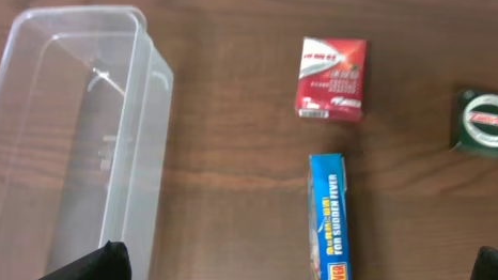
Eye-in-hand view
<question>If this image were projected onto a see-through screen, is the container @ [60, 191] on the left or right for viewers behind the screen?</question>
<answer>right</answer>
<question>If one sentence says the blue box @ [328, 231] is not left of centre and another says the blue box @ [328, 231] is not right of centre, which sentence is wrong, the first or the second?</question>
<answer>the second</answer>
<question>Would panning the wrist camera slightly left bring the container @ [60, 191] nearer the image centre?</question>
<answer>yes</answer>
